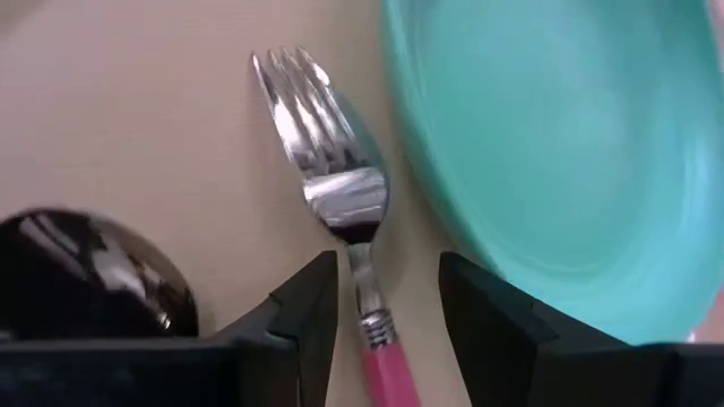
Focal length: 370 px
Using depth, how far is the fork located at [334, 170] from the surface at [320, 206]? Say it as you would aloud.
Twelve millimetres.
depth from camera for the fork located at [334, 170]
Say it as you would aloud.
One hundred thirteen millimetres.
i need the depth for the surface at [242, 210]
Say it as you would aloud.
One hundred seventeen millimetres.
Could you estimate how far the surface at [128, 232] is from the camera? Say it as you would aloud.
Ninety-eight millimetres.
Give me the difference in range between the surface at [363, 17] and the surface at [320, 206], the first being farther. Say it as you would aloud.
Forty millimetres.
